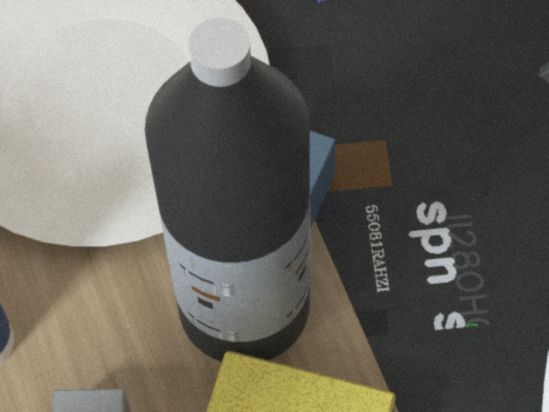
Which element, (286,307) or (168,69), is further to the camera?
(168,69)

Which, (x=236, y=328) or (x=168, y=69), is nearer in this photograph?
(x=236, y=328)

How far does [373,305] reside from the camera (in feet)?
3.328

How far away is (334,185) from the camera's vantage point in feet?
3.469

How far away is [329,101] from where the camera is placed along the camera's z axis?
1.089m

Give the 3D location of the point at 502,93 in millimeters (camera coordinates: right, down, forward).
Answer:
(163, -80, 1089)

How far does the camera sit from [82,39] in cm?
111.3

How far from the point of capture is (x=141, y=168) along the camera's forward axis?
1.062 meters

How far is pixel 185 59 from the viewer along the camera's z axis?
1.103 meters

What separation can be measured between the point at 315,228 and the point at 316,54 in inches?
5.60

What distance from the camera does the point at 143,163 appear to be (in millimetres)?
1063

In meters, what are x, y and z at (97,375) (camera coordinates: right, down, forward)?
(-0.116, 0.111, 0.995)

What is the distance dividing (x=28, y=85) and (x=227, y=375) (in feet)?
0.917

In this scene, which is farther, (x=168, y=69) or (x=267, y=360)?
(x=168, y=69)

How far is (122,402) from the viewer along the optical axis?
3.084 feet

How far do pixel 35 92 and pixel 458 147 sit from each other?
0.998 ft
